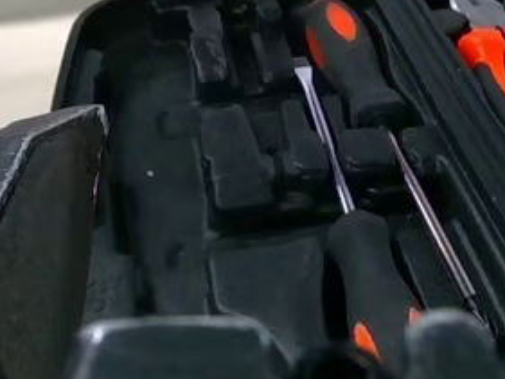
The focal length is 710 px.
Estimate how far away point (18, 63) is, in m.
0.347
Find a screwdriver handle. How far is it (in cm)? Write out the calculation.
Pixel: (342, 47)
Endpoints: (327, 77), (377, 52)
Size in the image = sqrt((377 - 327)^2 + (77 - 52)^2) = 56 px
Physical size: about 2.4 cm
Depth = focal length * physical size / size in the image = 710 * 2.4 / 56 = 30.4 cm
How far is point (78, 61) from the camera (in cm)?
30.1
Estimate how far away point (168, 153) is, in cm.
27.5
